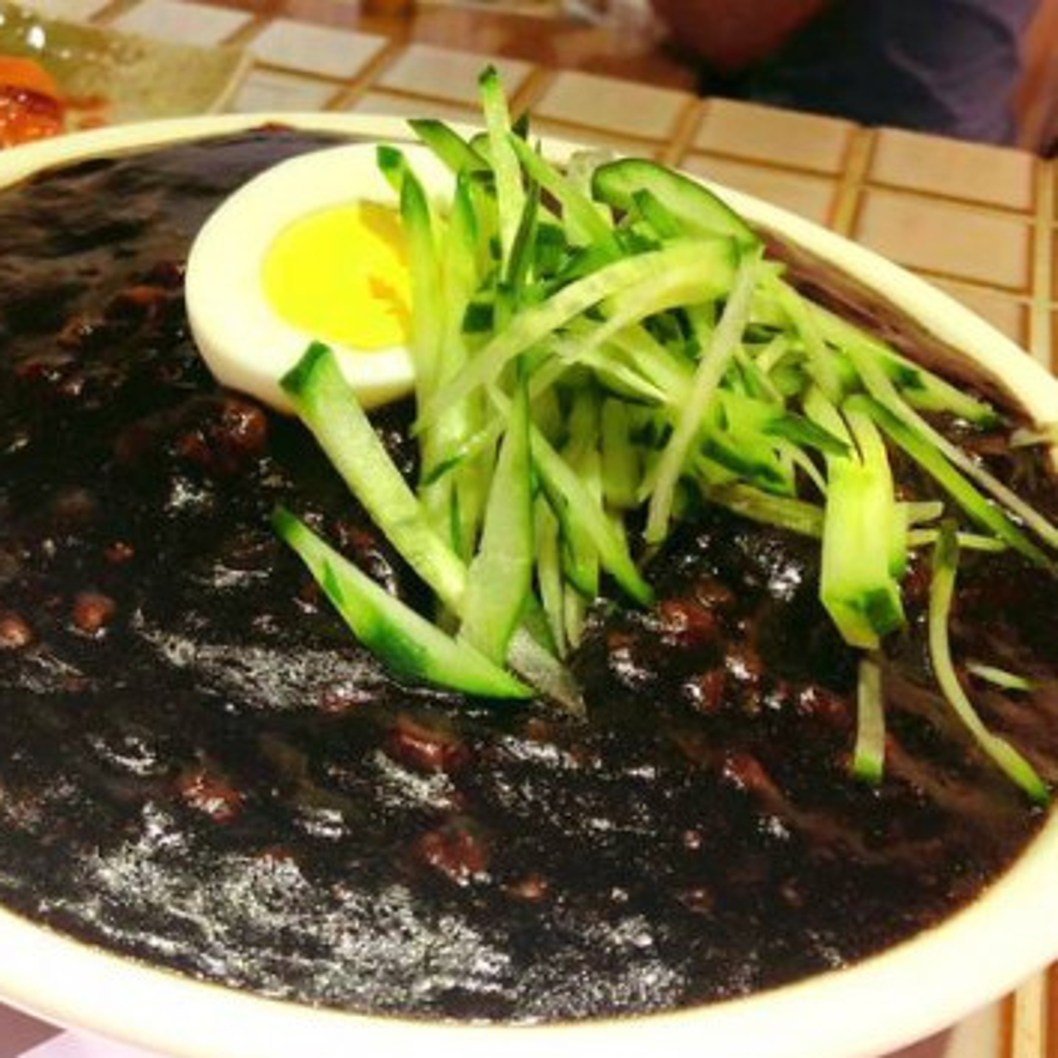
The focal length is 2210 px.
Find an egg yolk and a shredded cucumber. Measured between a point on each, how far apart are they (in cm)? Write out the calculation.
Egg yolk: at (342, 276), depth ≈ 38.2 cm
Shredded cucumber: at (396, 623), depth ≈ 32.2 cm
Gap in the image plane ≈ 5.9 cm
Depth gap = 38.2 - 32.2 = 6.0 cm
Total distance = √(gap in the image plane² + depth gap²) = √(5.9² + 6.0²) = 8.4 cm
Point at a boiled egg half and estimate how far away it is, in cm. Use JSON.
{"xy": [309, 273], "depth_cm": 38.3}
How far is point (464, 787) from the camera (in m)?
0.313
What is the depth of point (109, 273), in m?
0.387
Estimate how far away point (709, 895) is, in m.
0.306
